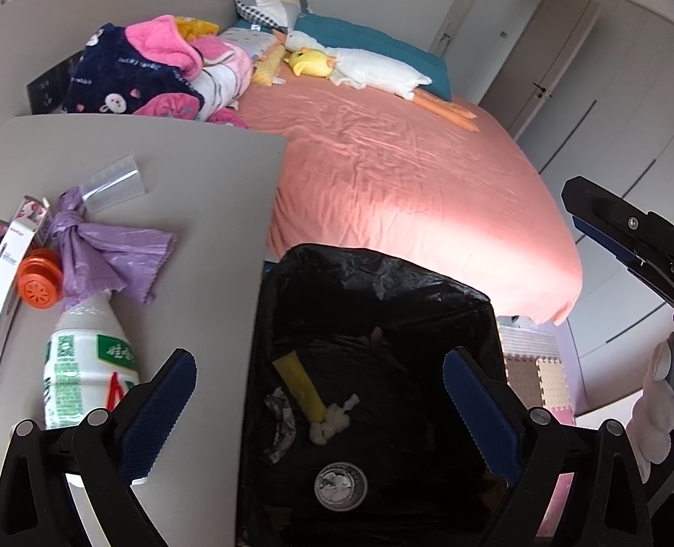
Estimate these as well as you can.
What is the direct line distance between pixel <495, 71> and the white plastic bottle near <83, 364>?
Approximately 4702 mm.
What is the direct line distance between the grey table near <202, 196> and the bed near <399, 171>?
Approximately 781 mm.
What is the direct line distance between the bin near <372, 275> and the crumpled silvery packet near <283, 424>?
Approximately 260 mm.
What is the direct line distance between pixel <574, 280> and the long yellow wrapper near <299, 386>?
Approximately 1295 mm.
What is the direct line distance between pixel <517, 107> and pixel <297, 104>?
Approximately 2291 mm.
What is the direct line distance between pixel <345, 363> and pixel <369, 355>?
Approximately 49 mm.
